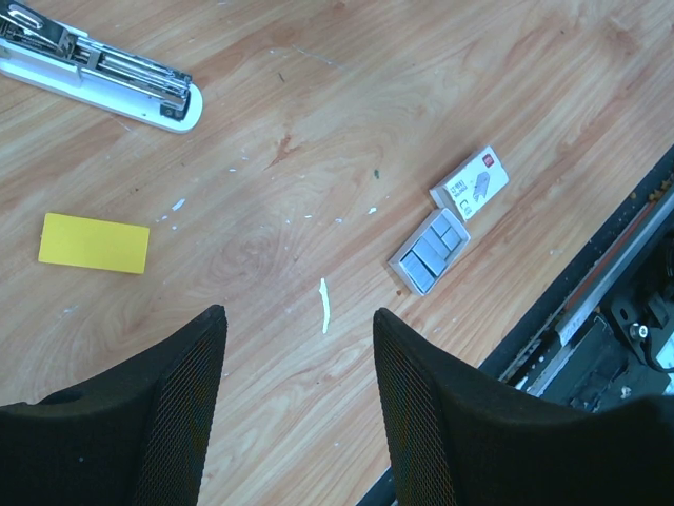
Looking at the picture, what's the actual width of the small white labelled box?
~3.3 centimetres
Could a parallel gripper set to 1.1 centimetres close around the yellow paper note? Answer yes or no.
no
Which is farther from the spot the photo was taken from, the stapler or the black rail?
the black rail
Of the yellow paper note and the small white labelled box, which lies nearer to the camera?
the yellow paper note
Roughly how far is the yellow paper note at (95, 242) from the small white labelled box at (471, 182) in the actual scene?
~24.2 centimetres
